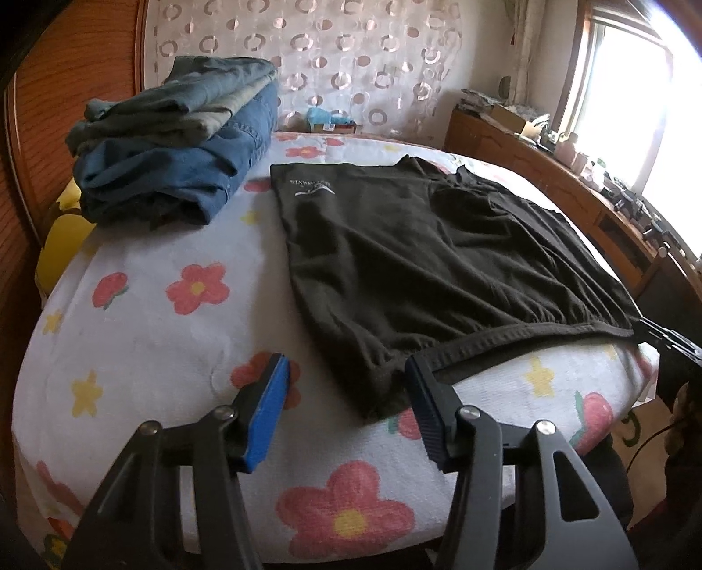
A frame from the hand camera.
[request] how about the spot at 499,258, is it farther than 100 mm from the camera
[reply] yes
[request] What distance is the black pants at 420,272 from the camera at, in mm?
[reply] 160 mm
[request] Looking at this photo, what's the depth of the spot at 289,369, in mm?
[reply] 123 mm
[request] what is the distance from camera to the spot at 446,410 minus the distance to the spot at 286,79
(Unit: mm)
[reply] -1334 mm
